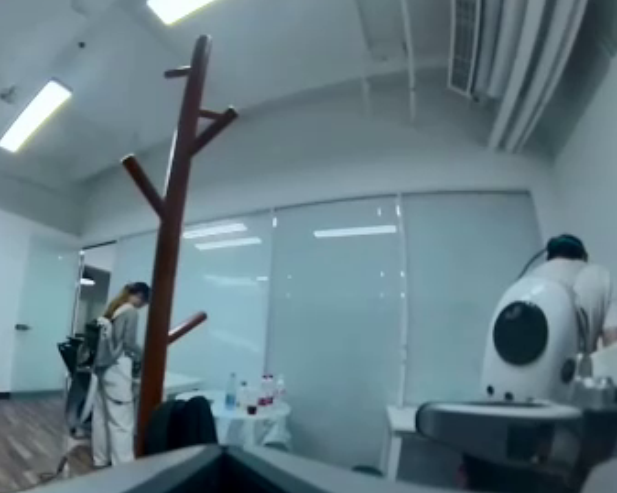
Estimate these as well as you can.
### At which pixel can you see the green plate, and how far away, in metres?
Not visible.

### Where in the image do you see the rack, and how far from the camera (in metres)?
(x=165, y=279), 0.33 m

